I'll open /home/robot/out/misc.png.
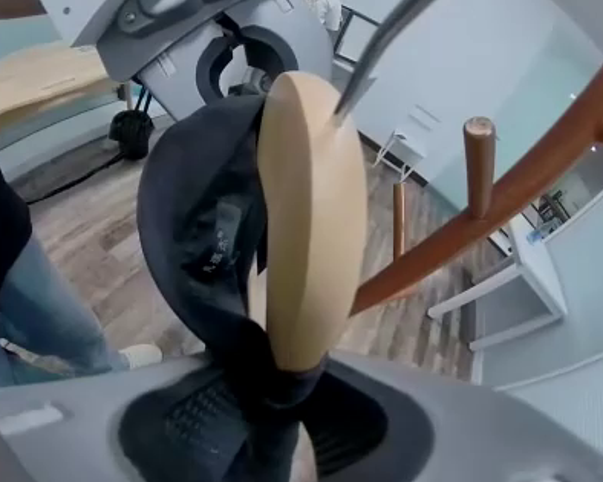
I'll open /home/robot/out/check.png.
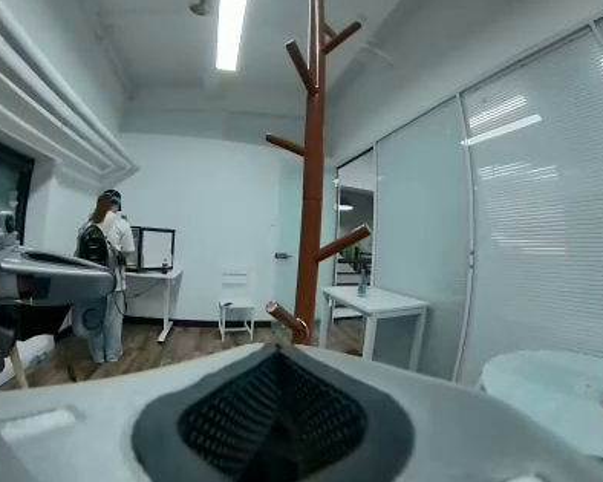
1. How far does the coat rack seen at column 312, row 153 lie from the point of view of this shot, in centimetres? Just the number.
36.3
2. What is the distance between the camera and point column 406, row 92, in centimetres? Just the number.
208.2
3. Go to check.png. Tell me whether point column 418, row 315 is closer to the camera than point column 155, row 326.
yes
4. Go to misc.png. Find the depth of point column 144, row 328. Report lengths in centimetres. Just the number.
86.0
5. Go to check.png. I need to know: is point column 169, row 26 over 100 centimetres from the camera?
yes
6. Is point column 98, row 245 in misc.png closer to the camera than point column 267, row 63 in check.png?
yes
